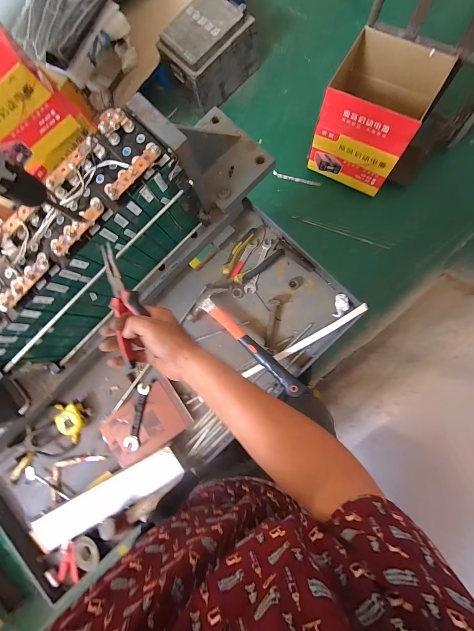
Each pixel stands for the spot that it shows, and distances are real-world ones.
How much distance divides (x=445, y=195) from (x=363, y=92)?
572 millimetres

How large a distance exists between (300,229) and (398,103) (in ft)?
2.022

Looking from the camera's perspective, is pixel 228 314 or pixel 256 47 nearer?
pixel 228 314

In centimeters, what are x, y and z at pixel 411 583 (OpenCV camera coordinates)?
(12.4, 19.1, 19.6)

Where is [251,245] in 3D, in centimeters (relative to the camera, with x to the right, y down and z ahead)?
(3.6, -17.7, 70.2)

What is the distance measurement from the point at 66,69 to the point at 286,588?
1.765 m

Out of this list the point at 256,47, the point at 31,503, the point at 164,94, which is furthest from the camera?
the point at 164,94

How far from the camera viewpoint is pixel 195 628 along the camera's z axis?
0.181 meters

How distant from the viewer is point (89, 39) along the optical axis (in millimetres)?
1180

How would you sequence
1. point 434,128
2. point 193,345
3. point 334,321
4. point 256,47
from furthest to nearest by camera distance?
1. point 256,47
2. point 434,128
3. point 334,321
4. point 193,345

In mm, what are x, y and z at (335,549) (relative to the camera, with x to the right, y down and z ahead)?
(81, 193, 227)

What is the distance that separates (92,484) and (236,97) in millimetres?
1770

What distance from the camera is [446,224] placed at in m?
1.190

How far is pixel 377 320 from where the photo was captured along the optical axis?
1391mm

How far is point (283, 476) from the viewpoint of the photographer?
322 mm

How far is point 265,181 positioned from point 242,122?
0.372 meters

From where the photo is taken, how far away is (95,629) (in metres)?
0.193

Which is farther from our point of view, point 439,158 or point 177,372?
point 439,158

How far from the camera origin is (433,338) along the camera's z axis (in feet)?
3.718

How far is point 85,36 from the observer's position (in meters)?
1.155

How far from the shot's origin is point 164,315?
0.393m

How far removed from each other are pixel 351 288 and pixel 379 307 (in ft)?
0.556

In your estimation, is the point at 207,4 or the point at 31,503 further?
the point at 207,4
